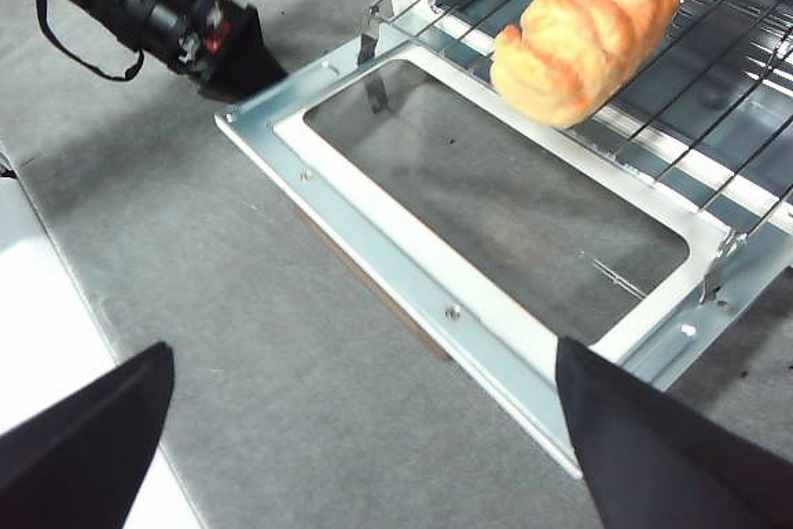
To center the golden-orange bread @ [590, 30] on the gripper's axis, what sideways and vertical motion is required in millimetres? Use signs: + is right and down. 105, -46
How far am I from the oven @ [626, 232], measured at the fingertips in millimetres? 281
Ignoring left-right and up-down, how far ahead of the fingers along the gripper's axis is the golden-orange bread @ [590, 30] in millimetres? 197
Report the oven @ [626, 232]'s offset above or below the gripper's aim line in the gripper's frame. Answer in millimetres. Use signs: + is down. 70
